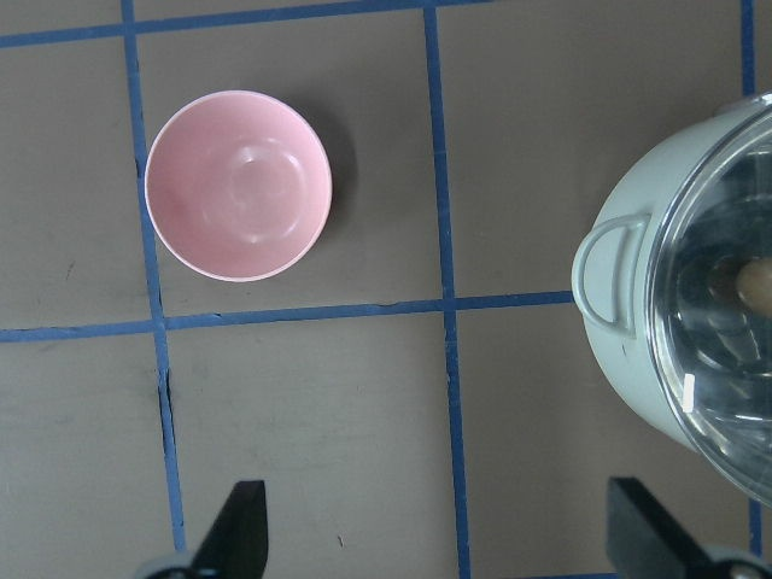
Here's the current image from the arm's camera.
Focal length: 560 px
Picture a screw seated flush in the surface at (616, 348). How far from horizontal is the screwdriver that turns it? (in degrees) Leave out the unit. 3
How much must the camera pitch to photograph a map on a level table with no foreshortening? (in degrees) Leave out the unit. 5
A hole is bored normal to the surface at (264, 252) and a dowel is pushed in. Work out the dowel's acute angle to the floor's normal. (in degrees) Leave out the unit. 57
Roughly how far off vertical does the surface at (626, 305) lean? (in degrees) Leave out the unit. 20
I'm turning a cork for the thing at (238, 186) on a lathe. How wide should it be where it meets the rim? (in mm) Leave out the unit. 125
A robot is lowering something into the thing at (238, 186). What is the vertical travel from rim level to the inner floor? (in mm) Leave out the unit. 47
